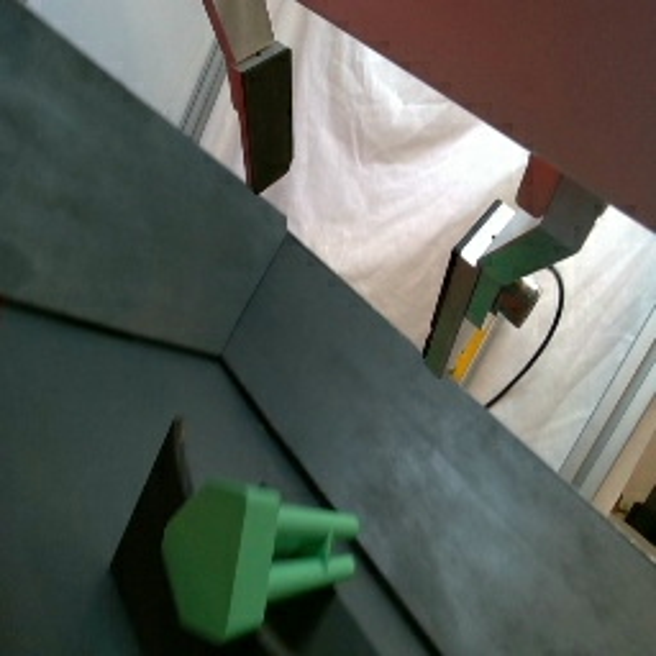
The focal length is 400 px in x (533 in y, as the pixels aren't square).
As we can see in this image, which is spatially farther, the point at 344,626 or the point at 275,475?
the point at 275,475

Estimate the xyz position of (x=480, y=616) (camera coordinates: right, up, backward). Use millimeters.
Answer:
(139, -186, -344)

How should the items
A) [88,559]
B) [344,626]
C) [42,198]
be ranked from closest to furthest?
[88,559] < [344,626] < [42,198]

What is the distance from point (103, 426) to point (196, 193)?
27.8 cm

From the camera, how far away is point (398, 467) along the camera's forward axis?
1.387 ft

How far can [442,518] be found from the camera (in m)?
0.392

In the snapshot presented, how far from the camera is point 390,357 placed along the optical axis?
0.510 m

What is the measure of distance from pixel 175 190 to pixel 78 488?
0.308 metres

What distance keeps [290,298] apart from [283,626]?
1.204ft

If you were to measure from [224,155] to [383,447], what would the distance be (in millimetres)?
702

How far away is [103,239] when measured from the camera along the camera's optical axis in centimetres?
39.3

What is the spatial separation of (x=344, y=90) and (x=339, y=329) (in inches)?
16.42

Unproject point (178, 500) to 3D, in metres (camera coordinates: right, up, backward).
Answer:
(-0.069, -0.062, -0.195)

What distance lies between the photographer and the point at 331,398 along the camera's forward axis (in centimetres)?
47.2

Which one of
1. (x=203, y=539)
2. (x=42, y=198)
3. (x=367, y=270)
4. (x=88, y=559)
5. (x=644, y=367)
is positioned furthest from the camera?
(x=367, y=270)

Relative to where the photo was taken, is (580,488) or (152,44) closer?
(580,488)

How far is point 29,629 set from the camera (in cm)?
17.1

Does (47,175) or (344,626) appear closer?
(344,626)

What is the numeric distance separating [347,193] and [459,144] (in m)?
0.199

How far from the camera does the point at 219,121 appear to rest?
0.963 meters

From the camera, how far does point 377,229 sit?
2.216ft

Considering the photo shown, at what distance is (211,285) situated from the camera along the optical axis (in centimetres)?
50.8

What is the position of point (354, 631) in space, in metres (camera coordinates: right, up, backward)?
(0.021, -0.137, -0.241)
